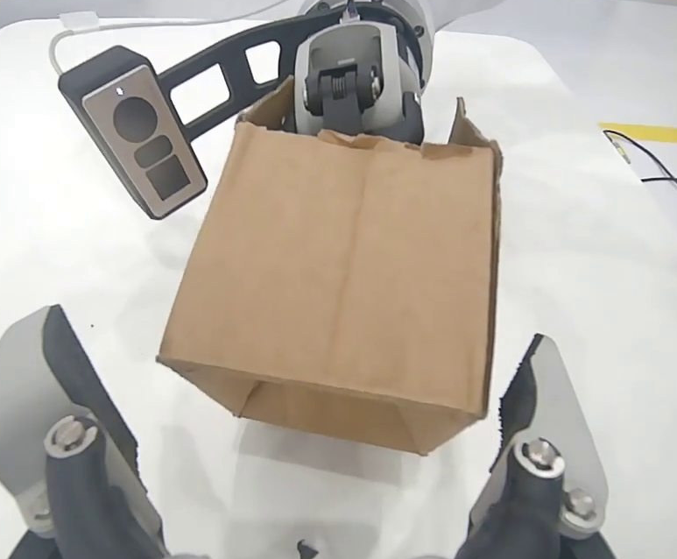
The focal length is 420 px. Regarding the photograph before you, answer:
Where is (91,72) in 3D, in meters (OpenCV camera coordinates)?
(-0.097, -0.082, 0.163)

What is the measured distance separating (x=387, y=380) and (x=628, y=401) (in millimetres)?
180

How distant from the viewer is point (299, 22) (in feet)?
0.660

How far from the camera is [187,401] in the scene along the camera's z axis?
7.33 inches

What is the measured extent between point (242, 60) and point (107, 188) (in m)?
0.137

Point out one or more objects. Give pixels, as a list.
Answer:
- thin black cable (670,175)

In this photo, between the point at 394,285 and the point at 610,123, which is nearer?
the point at 394,285

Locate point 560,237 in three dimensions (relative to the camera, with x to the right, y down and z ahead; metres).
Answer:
(0.147, -0.028, 0.288)

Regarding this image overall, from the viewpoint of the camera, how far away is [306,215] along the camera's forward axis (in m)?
0.115

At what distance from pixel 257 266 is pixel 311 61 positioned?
94 mm

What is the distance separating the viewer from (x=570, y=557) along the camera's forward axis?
73 mm

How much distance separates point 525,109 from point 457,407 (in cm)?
38.4

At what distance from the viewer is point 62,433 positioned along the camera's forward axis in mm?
72

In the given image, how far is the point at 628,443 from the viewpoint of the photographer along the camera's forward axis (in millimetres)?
194

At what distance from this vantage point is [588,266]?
271 mm

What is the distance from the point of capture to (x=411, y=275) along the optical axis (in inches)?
4.21

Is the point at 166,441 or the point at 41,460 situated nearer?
the point at 41,460

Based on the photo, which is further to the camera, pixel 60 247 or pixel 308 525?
pixel 60 247
